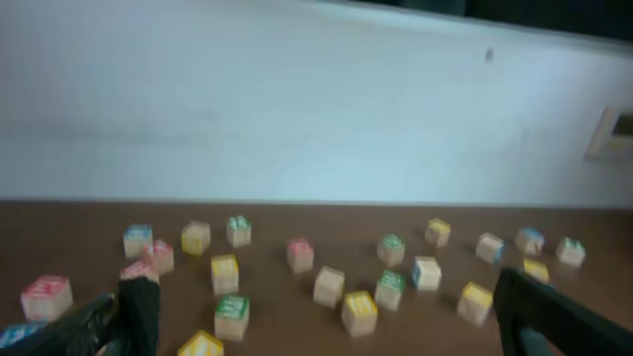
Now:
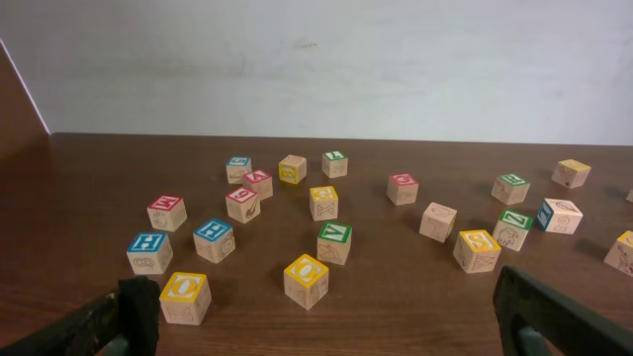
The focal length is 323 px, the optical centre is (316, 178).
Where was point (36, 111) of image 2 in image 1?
out of view
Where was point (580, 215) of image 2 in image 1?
[439, 274]
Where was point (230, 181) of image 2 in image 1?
[128, 255]
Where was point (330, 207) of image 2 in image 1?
[231, 280]
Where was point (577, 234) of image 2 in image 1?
[439, 290]
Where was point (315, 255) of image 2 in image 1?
[212, 332]
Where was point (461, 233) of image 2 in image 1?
[346, 300]
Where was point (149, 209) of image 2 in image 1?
[24, 297]
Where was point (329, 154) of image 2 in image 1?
[234, 223]
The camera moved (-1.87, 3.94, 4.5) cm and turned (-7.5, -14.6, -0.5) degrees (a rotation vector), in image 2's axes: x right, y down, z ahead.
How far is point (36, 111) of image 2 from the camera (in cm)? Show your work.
Match in image 1: out of view, so can't triangulate
Depth ≈ 63.6 cm
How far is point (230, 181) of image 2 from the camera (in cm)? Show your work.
Match in image 1: (128, 255)
Lens distortion: small
With the camera's turn undone = (128, 255) rotated by (7.5, 14.6, 0.5) degrees = (228, 205)
Disparity in y = 205 − 181 = 24 px
Pixels from centre = 205 − 178 = 27 px
Depth = (focal length × move down − pixels from centre × move ahead) / disparity = (323 × 3.94 − 27 × 4.5) / 24 = (1272.62 − 121.5) / 24 = 1151.12 / 24 = 48.0 cm
